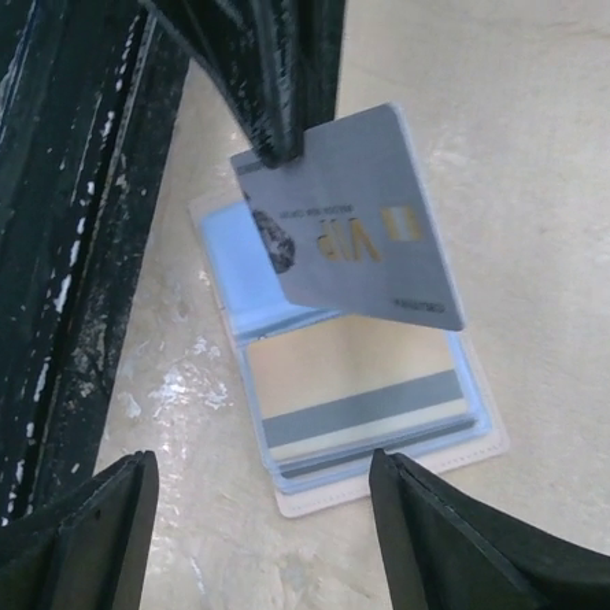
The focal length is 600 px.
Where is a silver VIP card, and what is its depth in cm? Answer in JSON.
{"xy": [340, 209], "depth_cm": 15.3}
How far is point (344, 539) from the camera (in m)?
0.263
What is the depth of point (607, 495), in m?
0.246
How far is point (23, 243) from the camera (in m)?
0.308
